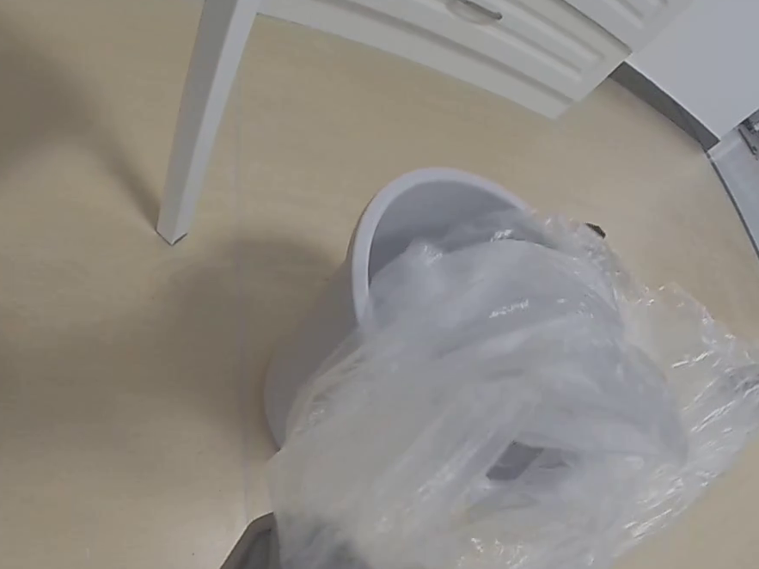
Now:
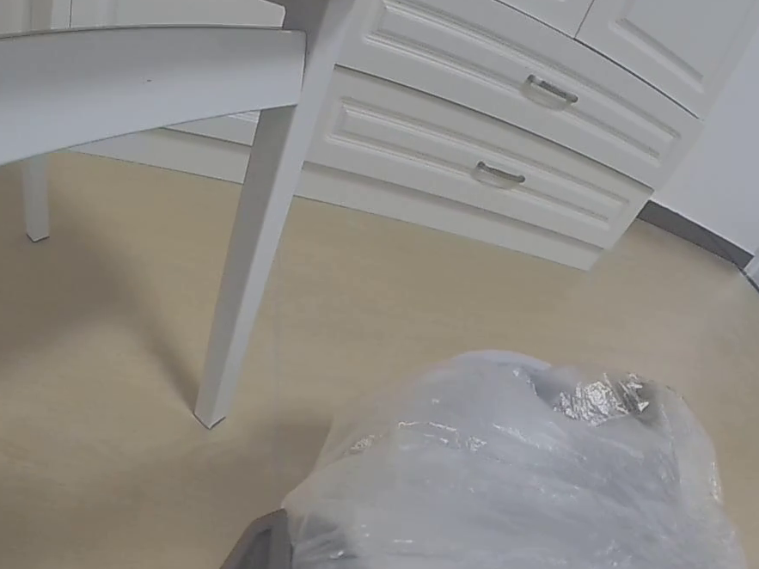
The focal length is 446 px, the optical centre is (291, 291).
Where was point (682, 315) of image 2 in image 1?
[641, 181]
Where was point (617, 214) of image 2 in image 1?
[591, 68]
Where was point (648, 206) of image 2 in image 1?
[623, 67]
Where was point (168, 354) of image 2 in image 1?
[128, 173]
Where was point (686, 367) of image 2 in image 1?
[636, 229]
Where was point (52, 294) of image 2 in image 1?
[5, 120]
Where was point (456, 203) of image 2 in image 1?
[428, 33]
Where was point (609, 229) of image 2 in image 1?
[580, 82]
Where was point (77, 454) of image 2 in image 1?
[43, 276]
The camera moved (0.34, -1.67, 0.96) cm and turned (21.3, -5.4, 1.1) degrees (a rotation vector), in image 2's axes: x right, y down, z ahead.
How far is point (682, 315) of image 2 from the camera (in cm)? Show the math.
Same point in image 1: (641, 181)
Lens distortion: too large to triangulate
Depth ~ 100.7 cm
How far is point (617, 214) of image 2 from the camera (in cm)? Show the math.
Same point in image 1: (591, 68)
Lens distortion: too large to triangulate
Depth ~ 85.3 cm
